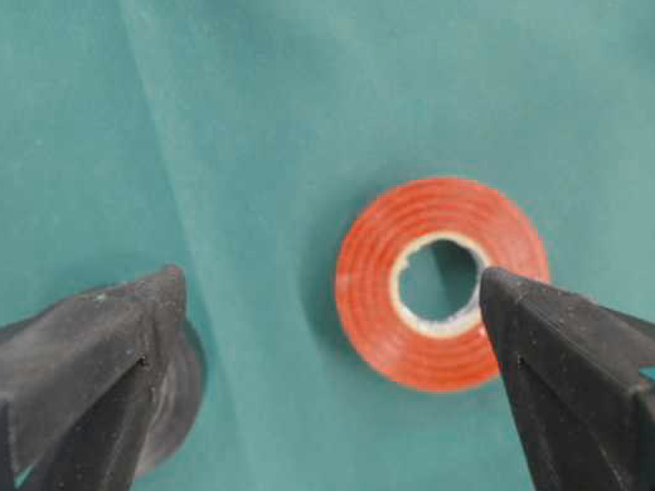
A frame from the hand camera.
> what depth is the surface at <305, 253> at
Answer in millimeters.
295
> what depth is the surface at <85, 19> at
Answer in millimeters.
288
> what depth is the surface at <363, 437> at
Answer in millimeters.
300
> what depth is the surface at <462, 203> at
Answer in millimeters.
277
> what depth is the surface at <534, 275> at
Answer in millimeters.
279
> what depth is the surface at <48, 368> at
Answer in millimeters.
102
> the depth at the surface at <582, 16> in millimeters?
292
